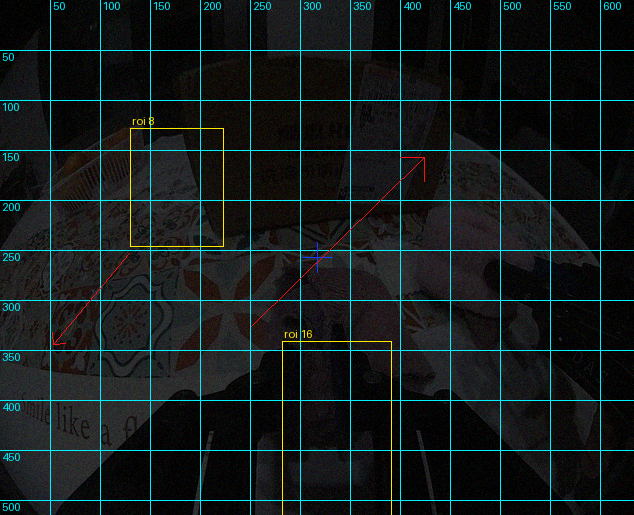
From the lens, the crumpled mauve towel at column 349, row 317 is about 11.9 centimeters away.
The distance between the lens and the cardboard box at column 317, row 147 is 17.0 centimeters.
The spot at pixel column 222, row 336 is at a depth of 15.5 centimeters.
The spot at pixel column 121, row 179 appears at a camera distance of 32.1 centimeters.
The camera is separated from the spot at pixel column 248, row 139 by 15.3 centimeters.
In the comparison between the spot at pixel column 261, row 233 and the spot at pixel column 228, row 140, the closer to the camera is the spot at pixel column 228, row 140.
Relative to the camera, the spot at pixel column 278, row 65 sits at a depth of 11.6 centimeters.
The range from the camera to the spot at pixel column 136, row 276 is 18.7 centimeters.
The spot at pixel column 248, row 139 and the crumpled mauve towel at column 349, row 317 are 13.8 centimeters apart.
